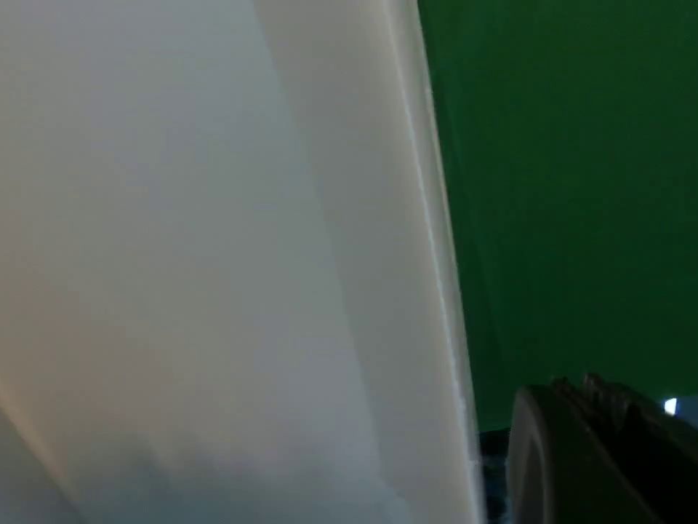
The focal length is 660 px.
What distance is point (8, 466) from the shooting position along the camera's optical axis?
0.207 metres

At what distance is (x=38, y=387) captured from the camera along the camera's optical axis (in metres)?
0.216

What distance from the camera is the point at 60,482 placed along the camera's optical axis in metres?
0.236

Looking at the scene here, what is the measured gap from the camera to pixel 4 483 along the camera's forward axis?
202 mm

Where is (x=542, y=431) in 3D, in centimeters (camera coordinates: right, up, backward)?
(2.9, -2.5, -9.9)

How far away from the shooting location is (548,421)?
10.1cm

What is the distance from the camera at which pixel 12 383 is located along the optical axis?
8.49 inches

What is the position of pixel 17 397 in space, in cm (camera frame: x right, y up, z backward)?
(-11.1, -4.6, -21.7)

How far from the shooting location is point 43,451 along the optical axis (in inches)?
9.00

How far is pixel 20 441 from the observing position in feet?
0.707

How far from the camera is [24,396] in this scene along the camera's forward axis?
21.9 cm
